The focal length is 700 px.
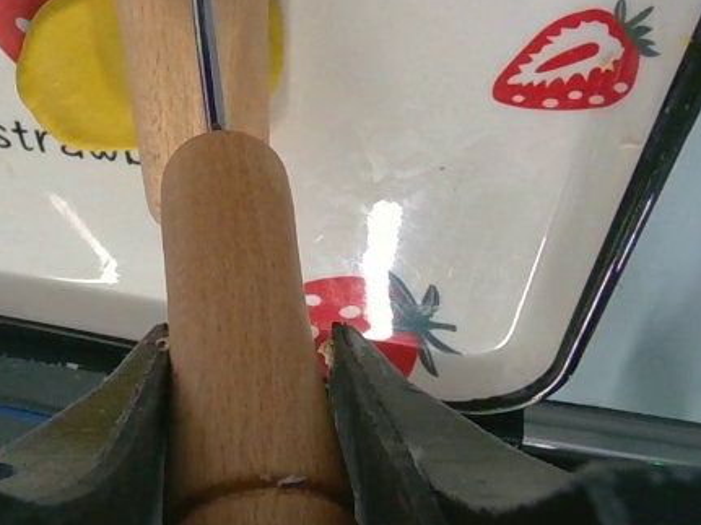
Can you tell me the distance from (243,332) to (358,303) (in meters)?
0.175

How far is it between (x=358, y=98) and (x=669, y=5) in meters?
0.086

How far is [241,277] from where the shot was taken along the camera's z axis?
0.123 meters

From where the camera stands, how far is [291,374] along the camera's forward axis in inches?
4.44

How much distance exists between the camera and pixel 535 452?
0.333m

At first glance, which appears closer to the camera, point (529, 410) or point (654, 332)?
point (654, 332)

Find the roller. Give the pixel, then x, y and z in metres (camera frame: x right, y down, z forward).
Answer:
(181, 26), at (-0.042, -0.058, 0.167)

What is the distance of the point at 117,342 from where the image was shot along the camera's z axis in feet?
1.116

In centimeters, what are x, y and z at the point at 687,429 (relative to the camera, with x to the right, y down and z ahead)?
(14.2, 7.1, 31.7)

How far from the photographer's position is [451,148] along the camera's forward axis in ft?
0.750

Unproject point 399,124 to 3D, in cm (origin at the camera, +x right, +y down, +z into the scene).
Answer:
(1.5, -4.4, 22.5)

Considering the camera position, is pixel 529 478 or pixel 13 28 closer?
pixel 529 478

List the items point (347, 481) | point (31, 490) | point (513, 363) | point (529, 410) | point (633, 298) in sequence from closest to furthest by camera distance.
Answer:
point (31, 490), point (347, 481), point (633, 298), point (513, 363), point (529, 410)

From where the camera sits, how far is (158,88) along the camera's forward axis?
0.583ft

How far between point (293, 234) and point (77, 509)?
86mm

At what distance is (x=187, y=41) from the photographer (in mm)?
169

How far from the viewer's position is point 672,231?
241 millimetres

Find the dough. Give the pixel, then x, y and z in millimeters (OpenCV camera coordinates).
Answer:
(67, 75), at (-93, -62, 220)

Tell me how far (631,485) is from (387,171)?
0.204 meters
